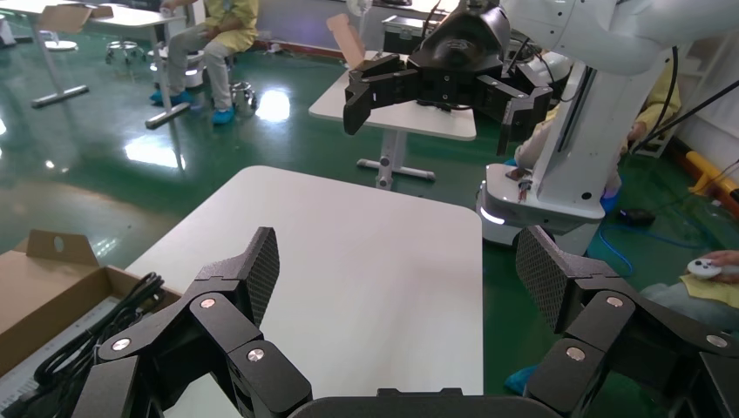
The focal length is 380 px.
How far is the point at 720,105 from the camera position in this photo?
3062mm

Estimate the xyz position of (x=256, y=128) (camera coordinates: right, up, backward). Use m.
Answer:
(-0.912, 0.684, -3.034)

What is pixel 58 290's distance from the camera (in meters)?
0.51

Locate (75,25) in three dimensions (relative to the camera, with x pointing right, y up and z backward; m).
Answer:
(-1.856, 1.184, -2.364)

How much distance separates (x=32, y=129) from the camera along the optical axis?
2.73 metres

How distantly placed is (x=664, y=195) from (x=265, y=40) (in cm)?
453.4

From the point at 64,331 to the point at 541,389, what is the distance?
2.111 ft

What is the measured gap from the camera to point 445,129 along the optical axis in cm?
128.5

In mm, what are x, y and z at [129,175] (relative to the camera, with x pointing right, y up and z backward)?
(-1470, 233, -2296)

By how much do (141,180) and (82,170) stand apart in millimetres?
405

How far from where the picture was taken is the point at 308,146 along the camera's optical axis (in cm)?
282.2

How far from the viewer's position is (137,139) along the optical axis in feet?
8.90

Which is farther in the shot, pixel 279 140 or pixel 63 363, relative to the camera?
pixel 279 140

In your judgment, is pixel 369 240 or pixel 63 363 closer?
pixel 63 363

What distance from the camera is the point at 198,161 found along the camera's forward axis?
2.51m

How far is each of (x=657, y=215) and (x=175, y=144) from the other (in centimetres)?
337.2

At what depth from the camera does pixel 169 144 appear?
2.67 metres

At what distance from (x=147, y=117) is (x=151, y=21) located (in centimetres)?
77.9

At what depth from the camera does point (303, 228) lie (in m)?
0.76

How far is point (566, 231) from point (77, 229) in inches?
94.90

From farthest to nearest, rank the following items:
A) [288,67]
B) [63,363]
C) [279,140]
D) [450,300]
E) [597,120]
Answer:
[288,67] > [279,140] > [597,120] > [450,300] > [63,363]

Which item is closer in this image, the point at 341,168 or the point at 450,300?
the point at 450,300

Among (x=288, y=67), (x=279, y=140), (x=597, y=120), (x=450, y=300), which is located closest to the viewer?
(x=450, y=300)
